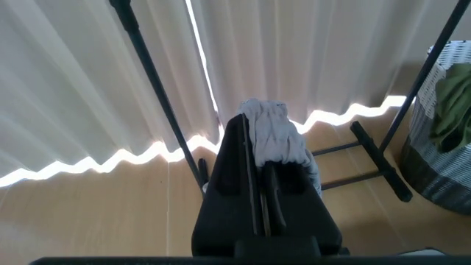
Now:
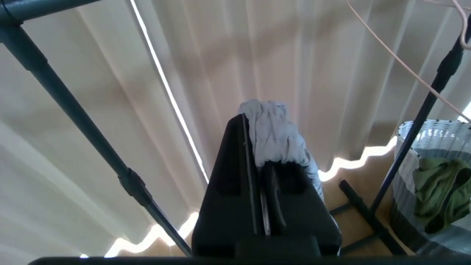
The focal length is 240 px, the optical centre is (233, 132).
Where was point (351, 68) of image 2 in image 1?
out of view
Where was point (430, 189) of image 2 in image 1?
[453, 98]
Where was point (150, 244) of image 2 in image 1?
[150, 158]
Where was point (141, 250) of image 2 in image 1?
[142, 162]
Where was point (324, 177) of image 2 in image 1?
[337, 121]
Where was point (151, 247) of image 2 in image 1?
[152, 161]
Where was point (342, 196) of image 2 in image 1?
[351, 136]
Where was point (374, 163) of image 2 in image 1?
[394, 112]
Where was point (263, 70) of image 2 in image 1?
out of view
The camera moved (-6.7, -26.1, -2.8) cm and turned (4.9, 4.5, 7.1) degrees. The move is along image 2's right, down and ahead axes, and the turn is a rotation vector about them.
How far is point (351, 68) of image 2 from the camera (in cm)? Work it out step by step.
Match in image 1: out of view, so can't triangulate
Depth by eye ≈ 86.4 cm
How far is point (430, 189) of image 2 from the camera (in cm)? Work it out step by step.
Match in image 1: (453, 98)
Lens distortion: small
Corrected for the turn = (453, 98) rotated by (-4.9, -4.5, -7.1) degrees = (414, 96)
Disparity in y = 96 − 189 = -93 px
Pixels from centre = 96 − 132 = -36 px
Depth = (focal length × move down − pixels from centre × move ahead) ÷ disparity = (240 × (-26.1) − (-36) × (-2.8)) ÷ (-93) = (-6264 − 100.8) ÷ (-93) = -6364.8 ÷ (-93) = 68.4 cm
